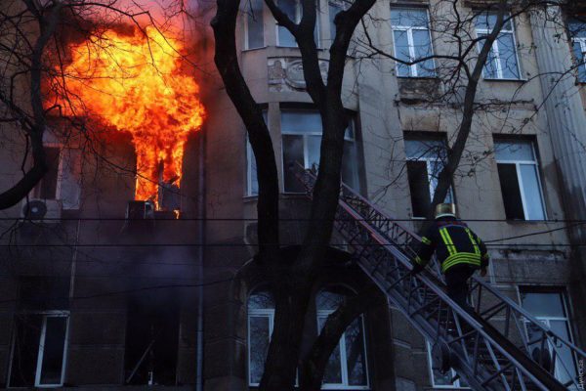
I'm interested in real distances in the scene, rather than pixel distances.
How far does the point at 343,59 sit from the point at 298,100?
4521 millimetres

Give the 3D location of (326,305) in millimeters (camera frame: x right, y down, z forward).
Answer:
(617, 2012, 12953)

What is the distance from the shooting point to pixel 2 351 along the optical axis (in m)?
11.7

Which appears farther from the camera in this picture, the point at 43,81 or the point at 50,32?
the point at 43,81

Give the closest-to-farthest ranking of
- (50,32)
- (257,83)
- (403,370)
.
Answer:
(50,32), (403,370), (257,83)

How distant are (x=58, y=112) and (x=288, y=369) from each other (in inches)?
322

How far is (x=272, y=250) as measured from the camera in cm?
855

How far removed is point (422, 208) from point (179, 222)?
4888 millimetres

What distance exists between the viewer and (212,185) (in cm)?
1344

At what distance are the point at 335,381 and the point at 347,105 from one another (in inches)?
215

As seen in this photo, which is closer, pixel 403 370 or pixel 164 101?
pixel 403 370

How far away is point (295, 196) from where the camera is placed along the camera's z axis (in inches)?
513

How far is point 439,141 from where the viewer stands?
15.1 m

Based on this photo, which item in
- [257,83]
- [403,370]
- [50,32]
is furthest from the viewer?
[257,83]

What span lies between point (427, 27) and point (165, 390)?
976 cm

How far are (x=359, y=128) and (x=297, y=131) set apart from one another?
1.26 metres

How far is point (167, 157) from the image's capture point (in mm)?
14141

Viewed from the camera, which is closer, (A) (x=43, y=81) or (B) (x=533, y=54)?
(A) (x=43, y=81)

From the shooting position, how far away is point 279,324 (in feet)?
26.2

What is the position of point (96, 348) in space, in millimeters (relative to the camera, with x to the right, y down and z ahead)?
(-3320, 2579, 11938)

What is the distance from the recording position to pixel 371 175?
1360 cm

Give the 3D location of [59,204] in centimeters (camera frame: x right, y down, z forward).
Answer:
(-434, 17, 1312)

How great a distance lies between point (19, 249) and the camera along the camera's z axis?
12.4 meters
